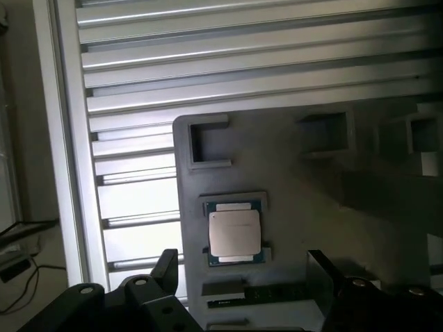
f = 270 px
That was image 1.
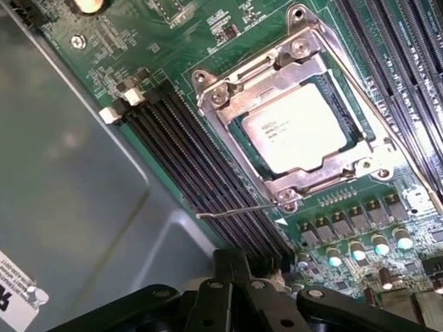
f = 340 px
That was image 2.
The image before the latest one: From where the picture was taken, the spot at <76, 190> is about 24.4 cm away.
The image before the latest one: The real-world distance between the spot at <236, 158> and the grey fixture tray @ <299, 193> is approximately 6.2 cm.
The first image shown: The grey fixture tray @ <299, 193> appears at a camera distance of 23.6 cm.
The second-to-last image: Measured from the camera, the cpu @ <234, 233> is 22.0 cm away.
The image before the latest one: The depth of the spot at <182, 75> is 24.2 cm.
